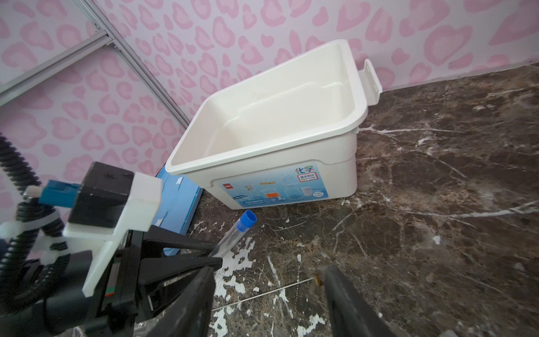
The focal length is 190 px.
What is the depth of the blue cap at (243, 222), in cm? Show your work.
True span ≈ 2.2 cm
Edge pixels: (238, 229), (253, 213)
Span in pixels = √((253 - 238)² + (229 - 213)²) = 22 px
Distance = focal length × true span / span in pixels = 190 × 2.2 / 22 = 19.0 cm
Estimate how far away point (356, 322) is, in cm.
6.1
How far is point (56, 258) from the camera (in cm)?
15.7
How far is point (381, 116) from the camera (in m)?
0.419
